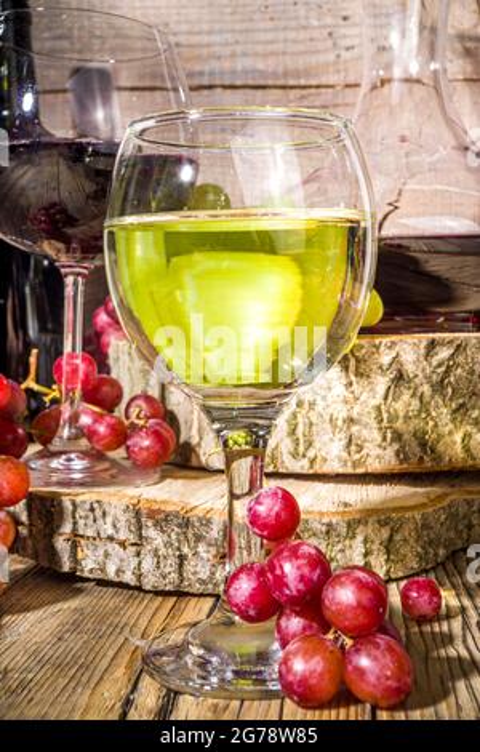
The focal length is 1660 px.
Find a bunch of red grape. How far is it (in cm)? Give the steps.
Position in the image: (325, 613)
Endpoints: (247, 509), (404, 698)
Size in pixels = sqrt((404 - 247)^2 + (698 - 509)^2) = 246 px
Real size ≈ 7.5 cm
Distance from the camera = focal length * real size / size in pixels = 1660 * 7.5 / 246 = 50.6 cm
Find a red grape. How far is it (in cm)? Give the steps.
Position in the image: (378, 671)
Endpoints: (357, 640), (400, 701)
Size in pixels = sqrt((400 - 357)^2 + (701 - 640)^2) = 75 px
Real size ≈ 2.2 cm
Distance from the camera = focal length * real size / size in pixels = 1660 * 2.2 / 75 = 48.7 cm
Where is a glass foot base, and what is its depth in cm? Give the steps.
Position in the image: (216, 660)
Endpoints: (143, 655), (277, 663)
Size in pixels = sqrt((277 - 143)^2 + (663 - 655)^2) = 134 px
Real size ≈ 4.3 cm
Distance from the camera = focal length * real size / size in pixels = 1660 * 4.3 / 134 = 53.3 cm
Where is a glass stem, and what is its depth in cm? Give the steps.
Position in the image: (76, 348)
Endpoints: (64, 448), (76, 266)
Size in pixels = sqrt((76 - 64)^2 + (448 - 266)^2) = 182 px
Real size ≈ 7.9 cm
Distance from the camera = focal length * real size / size in pixels = 1660 * 7.9 / 182 = 72.1 cm
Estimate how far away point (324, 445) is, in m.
0.673
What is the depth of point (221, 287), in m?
0.506
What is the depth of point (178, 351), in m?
0.518
